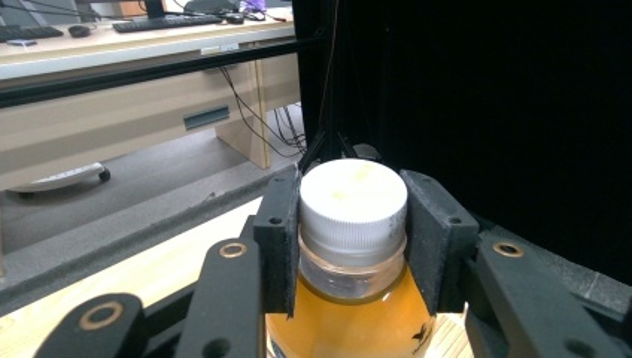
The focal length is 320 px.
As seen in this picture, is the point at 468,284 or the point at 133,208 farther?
the point at 133,208

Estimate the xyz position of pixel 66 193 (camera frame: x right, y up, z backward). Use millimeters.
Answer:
(-1257, -70, -1611)

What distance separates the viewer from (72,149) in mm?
1192

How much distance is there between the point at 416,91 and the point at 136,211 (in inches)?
53.68

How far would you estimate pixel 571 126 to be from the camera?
3.295 feet

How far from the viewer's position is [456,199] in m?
1.420

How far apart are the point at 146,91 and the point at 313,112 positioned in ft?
2.267

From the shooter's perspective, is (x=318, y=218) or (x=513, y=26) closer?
(x=318, y=218)

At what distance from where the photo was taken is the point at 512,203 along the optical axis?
48.89 inches

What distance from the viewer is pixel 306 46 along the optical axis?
1.274 m

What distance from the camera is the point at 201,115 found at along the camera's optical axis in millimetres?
1452

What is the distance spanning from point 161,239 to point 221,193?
0.367 m

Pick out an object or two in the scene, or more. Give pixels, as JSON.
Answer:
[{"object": "white screw cap", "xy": [354, 199]}]

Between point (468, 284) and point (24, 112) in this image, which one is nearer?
point (468, 284)

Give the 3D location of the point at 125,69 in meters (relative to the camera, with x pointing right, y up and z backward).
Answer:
(-0.551, 0.318, -0.929)

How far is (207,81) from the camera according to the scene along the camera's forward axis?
1.397 m

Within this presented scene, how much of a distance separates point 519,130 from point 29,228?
2.010 metres

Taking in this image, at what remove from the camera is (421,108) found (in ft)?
4.508
